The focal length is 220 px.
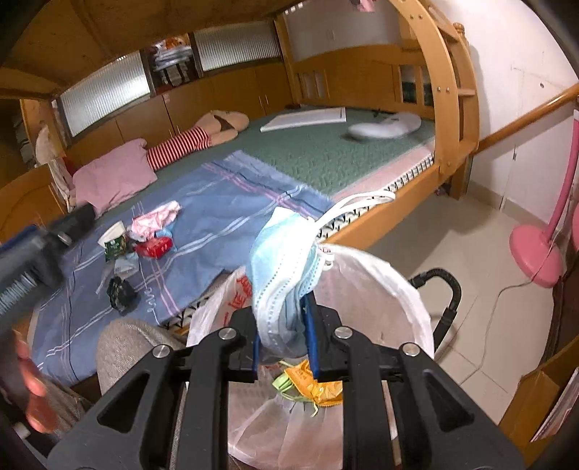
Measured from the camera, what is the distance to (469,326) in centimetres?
48.0

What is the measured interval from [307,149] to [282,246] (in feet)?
2.501

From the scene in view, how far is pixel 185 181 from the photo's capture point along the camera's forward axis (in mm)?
806

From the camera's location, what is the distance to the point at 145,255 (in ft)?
1.459

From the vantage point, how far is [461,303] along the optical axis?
1.803ft

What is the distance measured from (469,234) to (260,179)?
3.017 ft

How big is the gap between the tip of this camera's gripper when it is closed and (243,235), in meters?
0.336

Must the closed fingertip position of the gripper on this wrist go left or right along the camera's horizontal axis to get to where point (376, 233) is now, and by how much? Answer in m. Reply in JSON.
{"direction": "right", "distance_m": 0.224}

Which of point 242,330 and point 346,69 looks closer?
point 242,330

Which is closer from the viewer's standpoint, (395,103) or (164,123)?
(395,103)

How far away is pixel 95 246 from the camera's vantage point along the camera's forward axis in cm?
58.8

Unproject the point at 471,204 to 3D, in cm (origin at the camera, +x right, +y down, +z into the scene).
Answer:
(99.3, -16.3, 89.4)

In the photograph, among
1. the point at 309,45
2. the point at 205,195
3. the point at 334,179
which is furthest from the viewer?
the point at 309,45

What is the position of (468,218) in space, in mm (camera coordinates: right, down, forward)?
(887, -80, 829)

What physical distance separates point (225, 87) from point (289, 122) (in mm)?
701

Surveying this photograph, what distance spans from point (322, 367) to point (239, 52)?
79.36 inches

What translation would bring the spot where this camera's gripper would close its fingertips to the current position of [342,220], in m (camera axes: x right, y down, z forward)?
(0.116, -0.066, 0.332)

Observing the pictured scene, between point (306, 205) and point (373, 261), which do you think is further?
point (306, 205)

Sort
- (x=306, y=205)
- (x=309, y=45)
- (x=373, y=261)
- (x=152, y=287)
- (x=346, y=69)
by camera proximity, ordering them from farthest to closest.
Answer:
(x=309, y=45) > (x=346, y=69) > (x=306, y=205) > (x=152, y=287) > (x=373, y=261)

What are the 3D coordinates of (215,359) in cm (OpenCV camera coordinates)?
(-2.4, 4.1, 6.3)

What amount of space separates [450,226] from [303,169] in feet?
2.397

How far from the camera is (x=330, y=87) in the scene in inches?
53.24

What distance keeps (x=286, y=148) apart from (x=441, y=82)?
63.6 centimetres

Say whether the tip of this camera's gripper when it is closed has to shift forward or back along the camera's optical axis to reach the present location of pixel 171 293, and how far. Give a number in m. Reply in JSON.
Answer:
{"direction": "forward", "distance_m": 0.231}

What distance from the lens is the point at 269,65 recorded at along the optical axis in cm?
147.6

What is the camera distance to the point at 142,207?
0.725 metres

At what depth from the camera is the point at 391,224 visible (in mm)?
556
